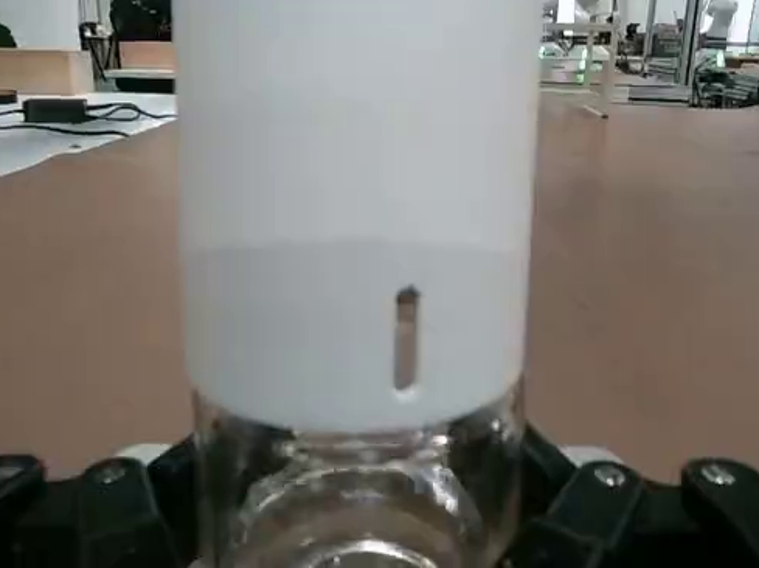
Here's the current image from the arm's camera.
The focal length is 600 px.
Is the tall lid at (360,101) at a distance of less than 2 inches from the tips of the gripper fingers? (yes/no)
No.
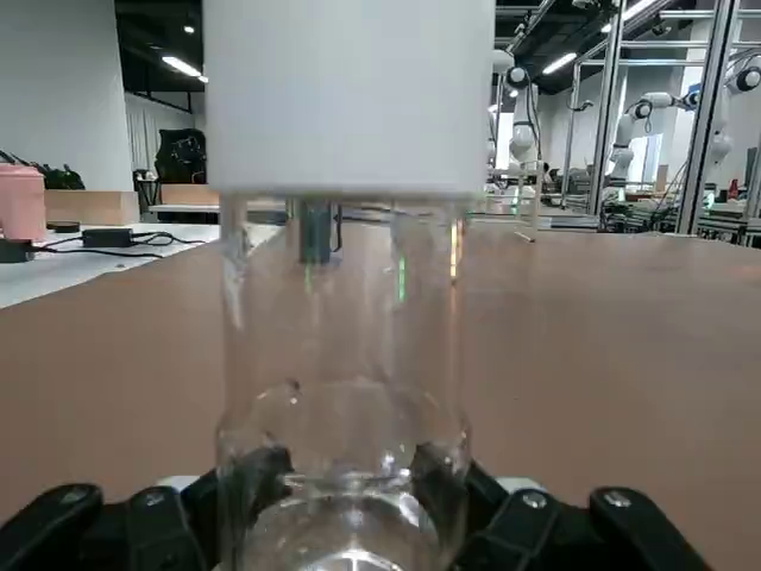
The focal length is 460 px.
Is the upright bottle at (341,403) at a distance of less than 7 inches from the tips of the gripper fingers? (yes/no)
Yes.
